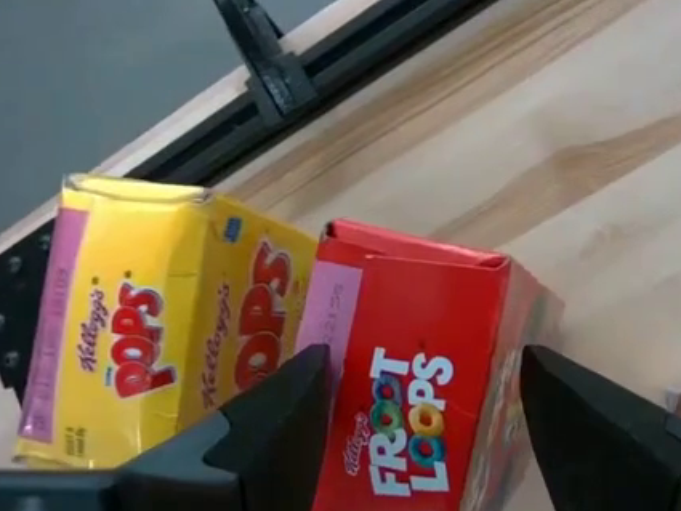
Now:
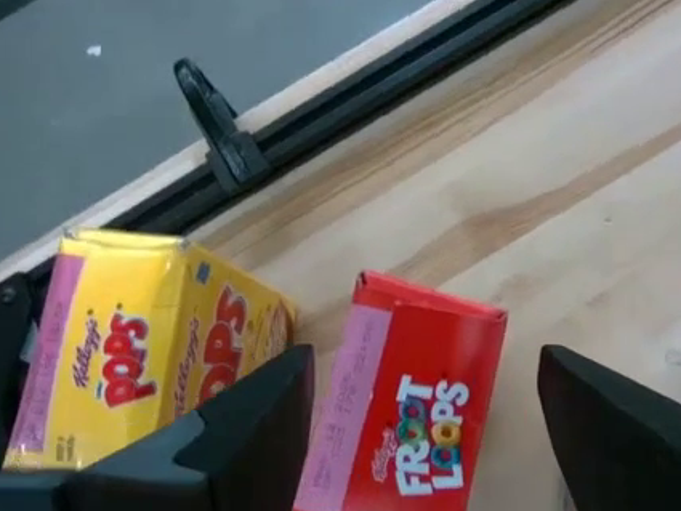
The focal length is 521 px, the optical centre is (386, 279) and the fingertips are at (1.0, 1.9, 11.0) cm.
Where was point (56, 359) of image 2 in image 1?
[61, 336]
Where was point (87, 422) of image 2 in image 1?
[97, 411]
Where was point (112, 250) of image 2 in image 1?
[121, 204]
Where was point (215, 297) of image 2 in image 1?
[249, 256]
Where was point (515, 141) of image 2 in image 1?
[617, 56]
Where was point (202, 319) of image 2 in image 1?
[234, 284]
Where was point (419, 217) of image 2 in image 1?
[494, 152]
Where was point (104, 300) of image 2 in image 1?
[112, 266]
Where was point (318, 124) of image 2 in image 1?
[374, 41]
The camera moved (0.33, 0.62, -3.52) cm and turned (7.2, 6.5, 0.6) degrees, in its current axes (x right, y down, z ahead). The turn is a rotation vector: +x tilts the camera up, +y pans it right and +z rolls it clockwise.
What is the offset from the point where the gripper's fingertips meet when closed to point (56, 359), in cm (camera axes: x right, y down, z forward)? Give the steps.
Match in image 1: (61, 336)
Lens distortion: small
With the camera's turn undone = (61, 336) rotated by (-7.2, -6.5, -0.6) degrees = (-36, 416)
Parallax in x = -36 − 56 = -92 px
Pixels from centre = -36 − 386 = -422 px
Depth = (focal length × move right − pixels from centre × move ahead) ÷ parallax = (521 × 0.33 − (-422) × (-3.52)) ÷ (-92) = (171.93 − 1485.44) ÷ (-92) = -1313.51 ÷ (-92) = 14.3 cm
Right of the camera = (x − centre x) × depth ÷ focal length = (56 − 386) × 14.3 ÷ 521 = -9.1 cm
Down from the camera = (y − centre y) × depth ÷ focal length = (359 − 279) × 14.3 ÷ 521 = 2.2 cm
From the fingertips = (right, down, depth) − fingertips = (-9.1, 2.2, 14.3) − (1.0, 1.9, 11.0) = (-10.1, 0.3, 3.3) cm
If I closed now, would that point be between the fingertips? no
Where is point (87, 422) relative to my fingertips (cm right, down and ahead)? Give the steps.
Match in image 1: (97, 411)
Lens distortion: small
With the camera's turn undone = (97, 411) rotated by (-7.2, -6.5, -0.6) degrees = (1, 500)
Parallax in x = 1 − 87 = -86 px
Pixels from centre = 1 − 386 = -385 px
Depth = (focal length × move right − pixels from centre × move ahead) ÷ parallax = (521 × 0.33 − (-385) × (-3.52)) ÷ (-86) = (171.93 − 1355.2) ÷ (-86) = -1183.27 ÷ (-86) = 13.8 cm
Right of the camera = (x − centre x) × depth ÷ focal length = (87 − 386) × 13.8 ÷ 521 = -7.9 cm
Down from the camera = (y − centre y) × depth ÷ focal length = (422 − 279) × 13.8 ÷ 521 = 3.8 cm
From the fingertips = (right, down, depth) − fingertips = (-7.9, 3.8, 13.8) − (1.0, 1.9, 11.0) = (-8.9, 1.9, 2.8) cm
If I closed now, would that point be between the fingertips? no
